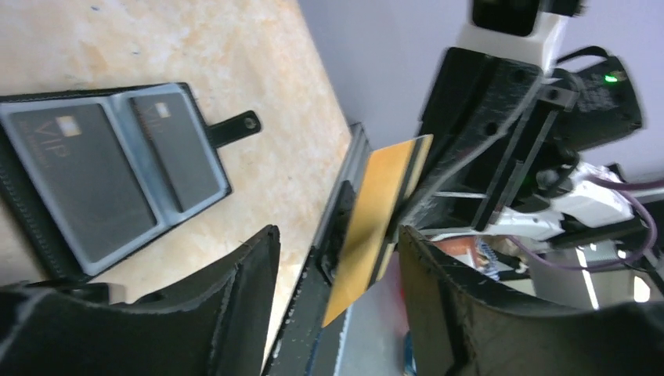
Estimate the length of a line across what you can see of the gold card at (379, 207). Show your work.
Actual span ≈ 7.6 cm
Opposite edges: (345, 309), (402, 143)
Apparent span = √((402 - 345)² + (309 - 143)²) = 176 px
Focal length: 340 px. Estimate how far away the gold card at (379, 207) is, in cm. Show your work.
Depth = focal length × actual span / apparent span = 340 × 7.6 / 176 = 14.7 cm
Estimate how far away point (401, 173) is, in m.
0.143
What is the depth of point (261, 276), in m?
0.111
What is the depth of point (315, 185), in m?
0.489
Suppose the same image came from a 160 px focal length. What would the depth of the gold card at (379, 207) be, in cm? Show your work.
Depth = focal length × actual span / apparent span = 160 × 7.6 / 176 = 6.9 cm
